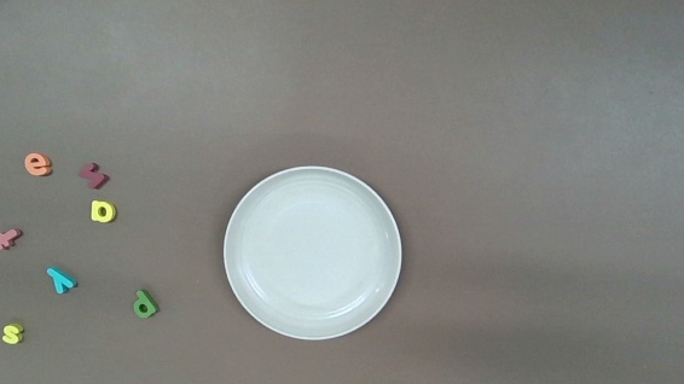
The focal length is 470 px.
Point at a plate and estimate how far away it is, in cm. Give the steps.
Location: (312, 237)
Edge pixels: (224, 252), (400, 252)
Apparent size = 400 − 224 = 176 px
True size ≈ 19.8 cm
Distance from the camera = focal length × true size / apparent size = 470 × 19.8 / 176 = 52.9 cm
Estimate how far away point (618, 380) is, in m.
0.559
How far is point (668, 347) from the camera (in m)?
0.547
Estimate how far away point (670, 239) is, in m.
0.522
